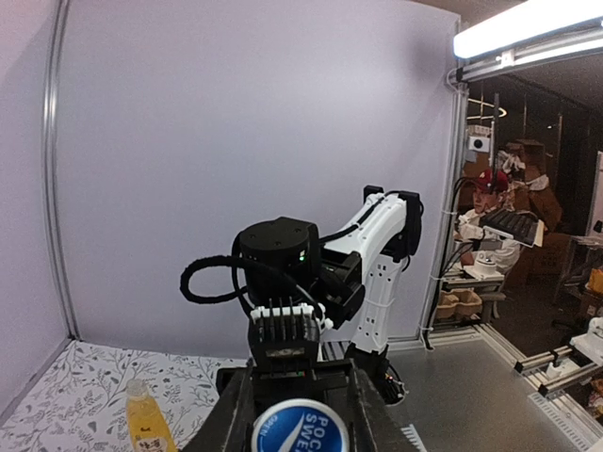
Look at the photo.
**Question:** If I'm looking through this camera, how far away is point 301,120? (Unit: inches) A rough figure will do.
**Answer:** 28 inches.

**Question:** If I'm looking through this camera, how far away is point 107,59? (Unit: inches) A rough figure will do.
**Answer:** 24 inches.

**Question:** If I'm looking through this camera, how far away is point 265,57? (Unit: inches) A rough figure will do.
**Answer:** 26 inches.

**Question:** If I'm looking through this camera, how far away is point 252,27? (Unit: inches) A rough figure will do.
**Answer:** 25 inches.

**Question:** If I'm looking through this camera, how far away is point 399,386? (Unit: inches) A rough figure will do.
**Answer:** 26 inches.

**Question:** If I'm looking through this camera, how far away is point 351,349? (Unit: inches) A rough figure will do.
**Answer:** 23 inches.

